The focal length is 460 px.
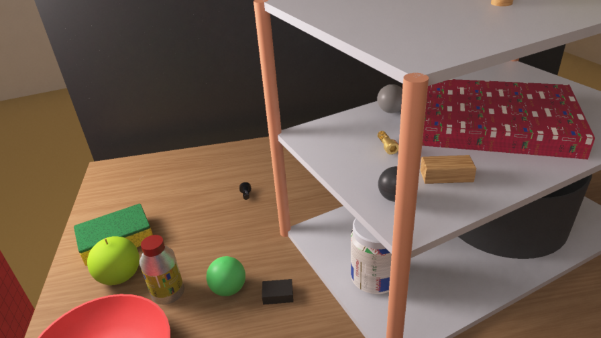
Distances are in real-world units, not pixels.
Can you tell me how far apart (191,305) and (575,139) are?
55.5 centimetres

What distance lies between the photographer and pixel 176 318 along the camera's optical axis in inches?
25.62

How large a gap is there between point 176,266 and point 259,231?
0.174 metres

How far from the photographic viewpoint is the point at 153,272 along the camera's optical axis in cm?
63.6

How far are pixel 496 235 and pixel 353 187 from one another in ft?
0.883

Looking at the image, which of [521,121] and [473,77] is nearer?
[521,121]

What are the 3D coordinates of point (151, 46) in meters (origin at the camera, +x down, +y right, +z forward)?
(-0.256, -0.312, 0.966)

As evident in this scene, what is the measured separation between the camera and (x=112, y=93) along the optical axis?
100.5 centimetres

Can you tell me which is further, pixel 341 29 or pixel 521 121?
pixel 521 121

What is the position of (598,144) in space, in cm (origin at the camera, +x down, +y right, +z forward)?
(-3.2, 38.5, 59.6)

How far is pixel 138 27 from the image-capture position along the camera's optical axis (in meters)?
0.940

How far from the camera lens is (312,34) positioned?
1.566ft

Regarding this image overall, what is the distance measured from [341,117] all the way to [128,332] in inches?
16.92

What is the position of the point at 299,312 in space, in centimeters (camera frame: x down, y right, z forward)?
(20.1, -0.1, 64.7)

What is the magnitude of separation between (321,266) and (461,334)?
0.704ft

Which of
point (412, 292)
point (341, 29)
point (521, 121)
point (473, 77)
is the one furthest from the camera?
point (473, 77)

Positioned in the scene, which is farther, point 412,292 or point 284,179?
point 284,179

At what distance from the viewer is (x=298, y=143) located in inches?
25.36

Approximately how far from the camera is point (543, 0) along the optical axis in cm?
49.8

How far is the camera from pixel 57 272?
74.1 cm

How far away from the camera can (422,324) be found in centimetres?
60.6

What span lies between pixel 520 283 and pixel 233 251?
433mm

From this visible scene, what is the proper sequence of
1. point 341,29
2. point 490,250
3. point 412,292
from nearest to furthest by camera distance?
1. point 341,29
2. point 412,292
3. point 490,250
